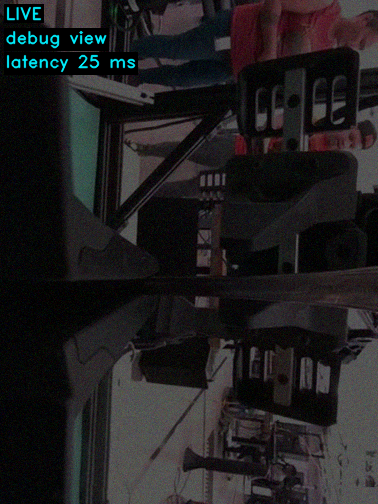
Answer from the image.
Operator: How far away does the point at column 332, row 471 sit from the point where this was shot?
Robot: Around 4.10 m.
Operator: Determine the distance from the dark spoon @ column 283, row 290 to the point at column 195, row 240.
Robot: Around 1.76 m.
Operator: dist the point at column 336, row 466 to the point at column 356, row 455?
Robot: Around 0.28 m.
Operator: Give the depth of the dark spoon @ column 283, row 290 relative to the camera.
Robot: Around 0.09 m.
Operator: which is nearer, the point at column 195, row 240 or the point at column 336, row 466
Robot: The point at column 195, row 240.
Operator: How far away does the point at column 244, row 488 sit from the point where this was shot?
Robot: Around 4.55 m.
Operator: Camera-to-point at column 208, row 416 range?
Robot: Around 4.63 m.
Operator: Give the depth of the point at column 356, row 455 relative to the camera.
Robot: Around 4.03 m.
